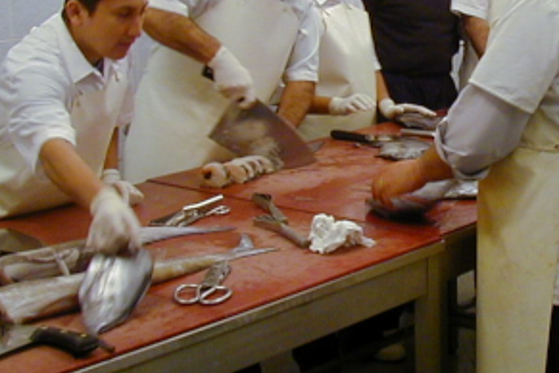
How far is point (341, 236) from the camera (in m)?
2.463
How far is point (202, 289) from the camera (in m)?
2.135
